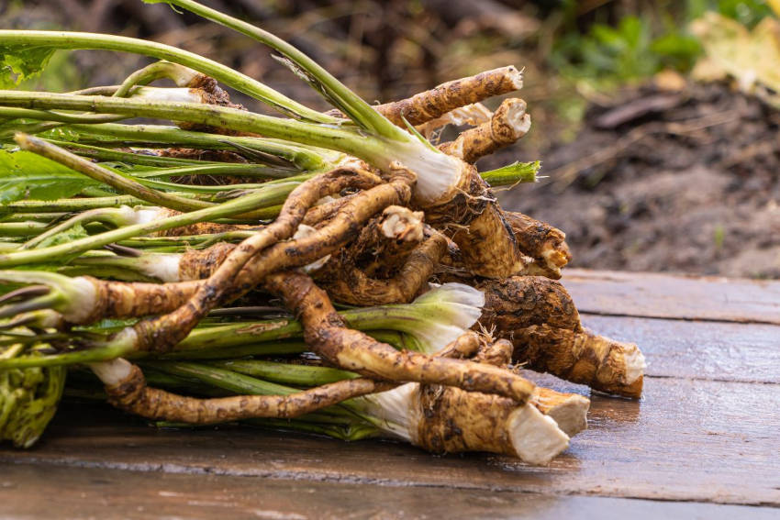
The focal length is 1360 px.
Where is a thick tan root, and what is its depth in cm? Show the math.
Location: (229, 406)
Edges: (108, 401), (389, 387)
Size in the image = √((389 - 108)² + (401 - 387)²) = 281 px
Real size ≈ 16.0 cm
Depth = focal length · real size / size in the image = 1360 · 16.0 / 281 = 77.4 cm
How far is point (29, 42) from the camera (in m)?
0.839
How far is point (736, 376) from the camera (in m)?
0.992
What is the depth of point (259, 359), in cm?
83.5
